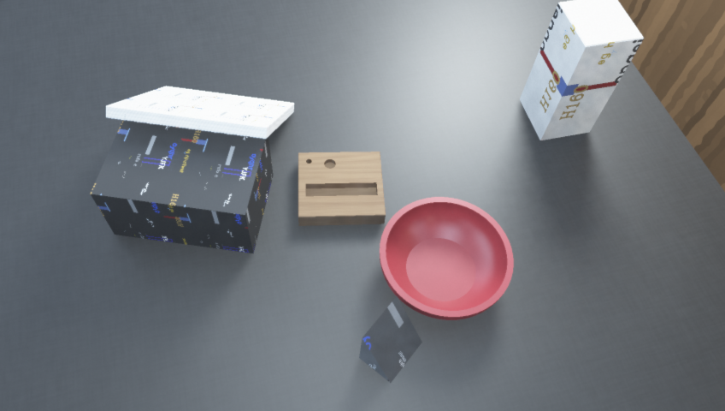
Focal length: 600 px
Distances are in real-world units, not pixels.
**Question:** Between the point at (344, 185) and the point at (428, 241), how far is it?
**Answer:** 87 mm.

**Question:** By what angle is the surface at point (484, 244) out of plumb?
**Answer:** 45 degrees.

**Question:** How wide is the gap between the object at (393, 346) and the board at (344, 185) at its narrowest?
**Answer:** 85 mm.

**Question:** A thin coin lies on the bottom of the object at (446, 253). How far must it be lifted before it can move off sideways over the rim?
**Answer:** 27 mm.

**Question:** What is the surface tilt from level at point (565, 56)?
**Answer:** 90 degrees.

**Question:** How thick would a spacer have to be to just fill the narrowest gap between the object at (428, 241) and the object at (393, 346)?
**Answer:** 6 mm.

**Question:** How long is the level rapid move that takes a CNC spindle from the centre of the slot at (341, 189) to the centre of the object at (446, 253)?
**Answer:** 106 mm.

